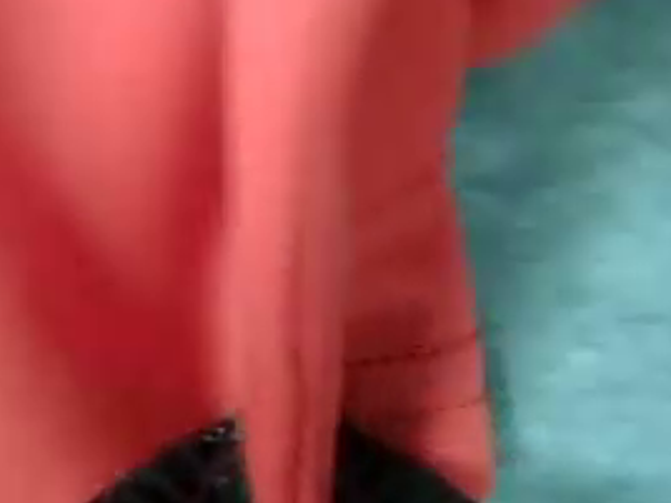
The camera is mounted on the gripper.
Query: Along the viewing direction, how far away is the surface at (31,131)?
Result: Estimated at 11.8 centimeters.
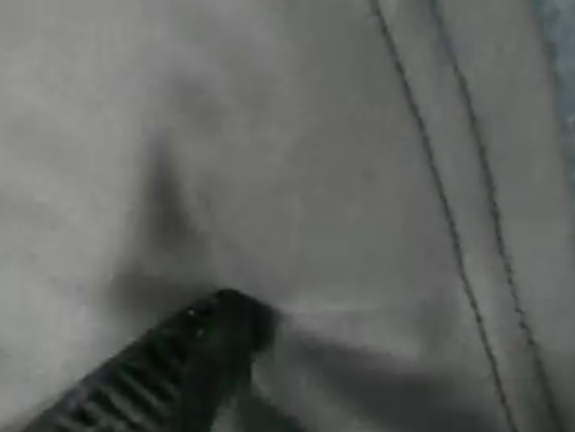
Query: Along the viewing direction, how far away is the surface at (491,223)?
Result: Estimated at 10.8 centimeters.
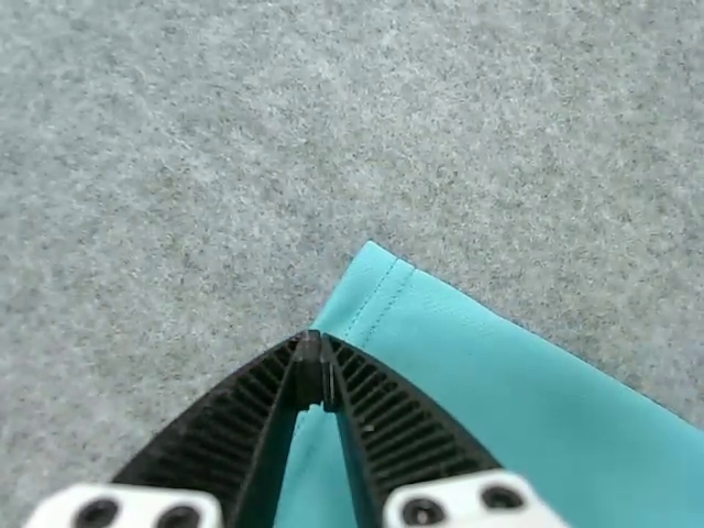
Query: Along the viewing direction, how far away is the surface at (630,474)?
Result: Estimated at 15.3 centimeters.
